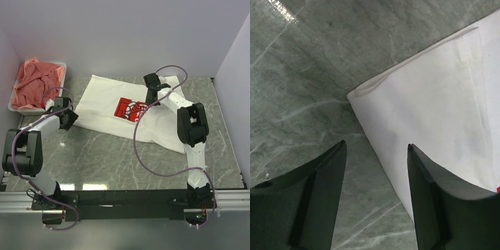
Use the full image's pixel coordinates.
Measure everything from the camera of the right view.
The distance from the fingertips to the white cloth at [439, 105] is 3.4 in.
